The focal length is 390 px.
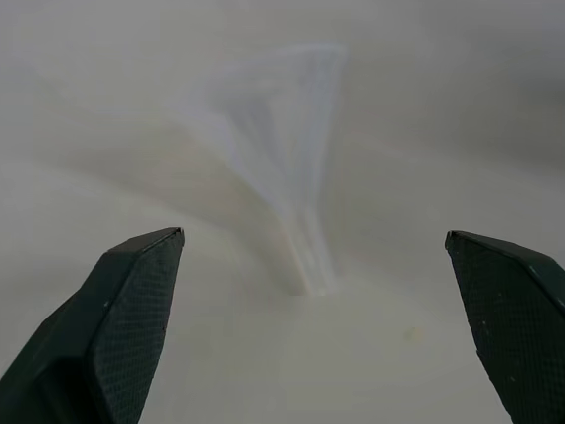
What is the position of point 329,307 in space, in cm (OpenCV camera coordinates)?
(1.6, 3.2, 13.2)

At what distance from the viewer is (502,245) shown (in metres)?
0.079

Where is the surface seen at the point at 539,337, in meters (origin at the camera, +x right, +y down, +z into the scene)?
(0.043, 0.021, 0.064)

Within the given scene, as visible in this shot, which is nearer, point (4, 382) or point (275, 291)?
point (4, 382)

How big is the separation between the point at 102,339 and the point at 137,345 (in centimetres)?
1.1

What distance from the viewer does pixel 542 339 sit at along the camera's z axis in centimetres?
6.3

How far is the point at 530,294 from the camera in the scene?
0.217 feet

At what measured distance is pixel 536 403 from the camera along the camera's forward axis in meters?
0.063

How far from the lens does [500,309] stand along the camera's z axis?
0.244 feet

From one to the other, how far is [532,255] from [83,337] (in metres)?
0.078

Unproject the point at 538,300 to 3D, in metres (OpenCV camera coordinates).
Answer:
(0.043, 0.015, 0.064)

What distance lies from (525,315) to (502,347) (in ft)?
0.033

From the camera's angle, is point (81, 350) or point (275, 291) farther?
point (275, 291)

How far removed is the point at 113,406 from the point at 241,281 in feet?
0.246

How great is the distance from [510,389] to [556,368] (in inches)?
0.53

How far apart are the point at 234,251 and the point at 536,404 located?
3.81 inches

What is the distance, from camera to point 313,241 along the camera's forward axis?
0.141 m

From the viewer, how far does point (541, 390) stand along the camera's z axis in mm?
62

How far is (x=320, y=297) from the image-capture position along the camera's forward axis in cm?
13.4

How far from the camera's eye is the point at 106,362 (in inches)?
2.33
